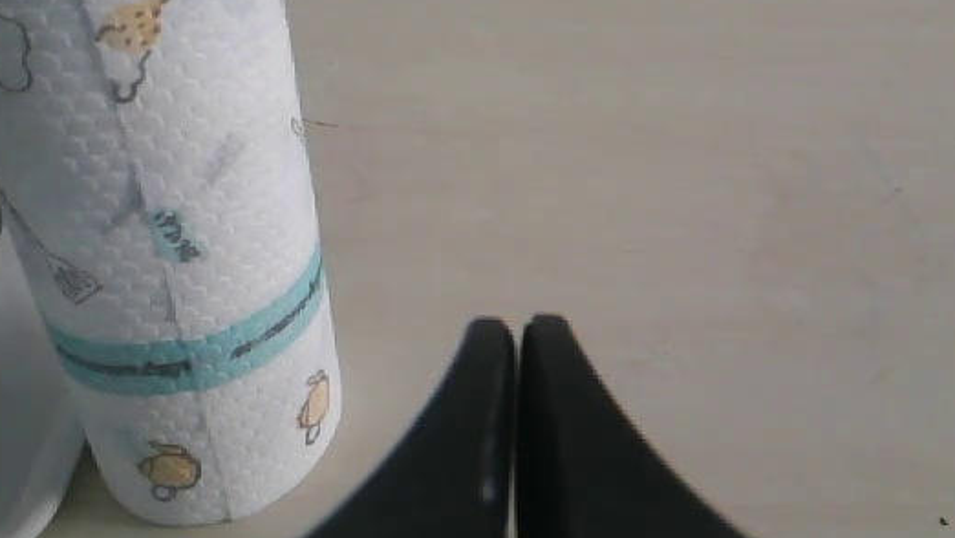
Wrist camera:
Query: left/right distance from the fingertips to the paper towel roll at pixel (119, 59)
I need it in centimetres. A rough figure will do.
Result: 9 centimetres left.
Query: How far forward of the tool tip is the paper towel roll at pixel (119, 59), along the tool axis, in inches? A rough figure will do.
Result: 4 inches.
